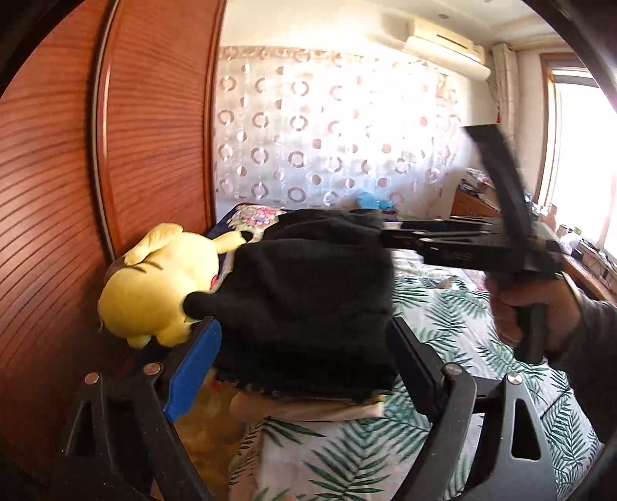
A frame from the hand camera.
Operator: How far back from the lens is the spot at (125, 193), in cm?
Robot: 49 centimetres
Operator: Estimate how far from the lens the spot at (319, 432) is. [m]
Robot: 0.18 metres
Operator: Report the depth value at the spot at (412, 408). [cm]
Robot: 20 centimetres
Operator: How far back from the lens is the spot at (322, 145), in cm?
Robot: 177 centimetres
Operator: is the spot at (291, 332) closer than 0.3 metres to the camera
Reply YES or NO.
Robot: YES
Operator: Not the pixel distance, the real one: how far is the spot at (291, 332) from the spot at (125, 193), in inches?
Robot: 24 inches
